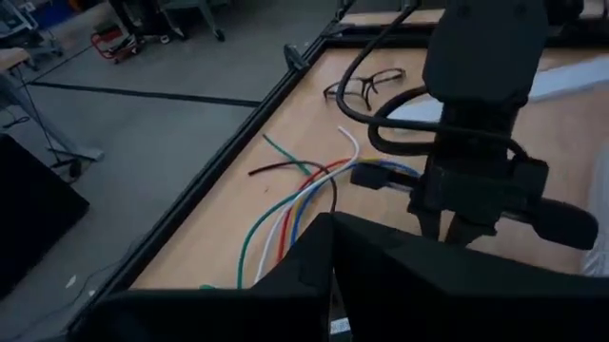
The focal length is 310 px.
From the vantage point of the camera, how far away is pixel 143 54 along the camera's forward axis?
3.475 metres

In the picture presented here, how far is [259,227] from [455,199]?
24.5cm

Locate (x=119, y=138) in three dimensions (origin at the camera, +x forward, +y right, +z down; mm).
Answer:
(2329, -1425, -271)

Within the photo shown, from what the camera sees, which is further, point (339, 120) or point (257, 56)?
point (257, 56)

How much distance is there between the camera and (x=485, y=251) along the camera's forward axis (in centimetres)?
30.6

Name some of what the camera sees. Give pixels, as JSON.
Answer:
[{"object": "cables", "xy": [289, 205]}]

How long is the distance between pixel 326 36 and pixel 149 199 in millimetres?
1499

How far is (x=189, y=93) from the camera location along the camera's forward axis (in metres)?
2.550

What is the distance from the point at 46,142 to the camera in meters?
2.457

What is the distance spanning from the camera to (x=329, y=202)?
0.391 meters

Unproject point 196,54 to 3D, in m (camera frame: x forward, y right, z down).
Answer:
(3.115, -1.117, -1.212)

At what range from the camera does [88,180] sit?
79.97 inches

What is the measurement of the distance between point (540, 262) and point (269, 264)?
26.9cm

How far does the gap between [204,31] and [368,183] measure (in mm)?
3859

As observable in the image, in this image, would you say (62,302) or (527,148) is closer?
(527,148)

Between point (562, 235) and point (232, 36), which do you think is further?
point (232, 36)

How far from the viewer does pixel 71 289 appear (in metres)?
1.431

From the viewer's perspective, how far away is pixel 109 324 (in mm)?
37
